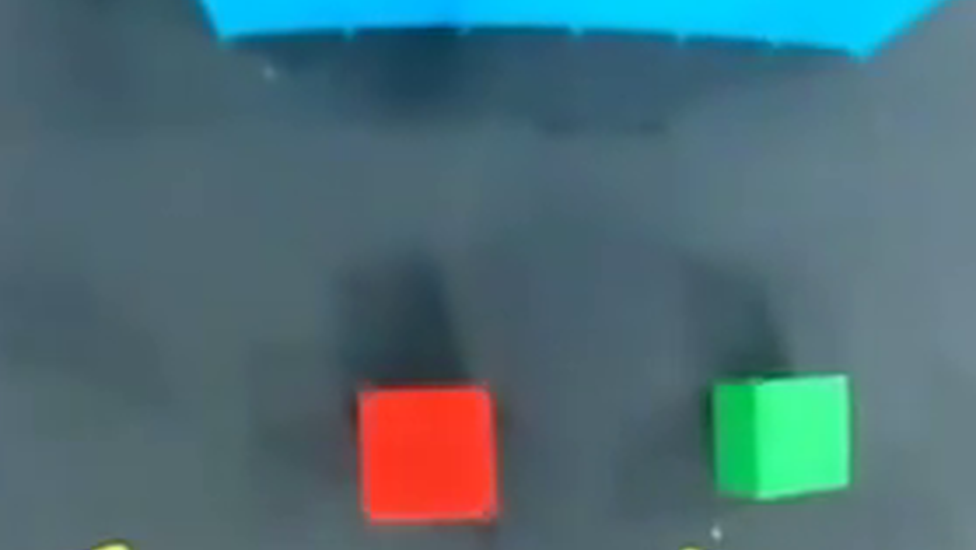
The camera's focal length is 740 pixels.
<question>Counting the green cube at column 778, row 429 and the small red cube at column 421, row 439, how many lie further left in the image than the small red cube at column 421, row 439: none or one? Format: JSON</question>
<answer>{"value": "none"}</answer>
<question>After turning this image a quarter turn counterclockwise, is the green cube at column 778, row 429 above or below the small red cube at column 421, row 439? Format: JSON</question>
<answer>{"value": "above"}</answer>
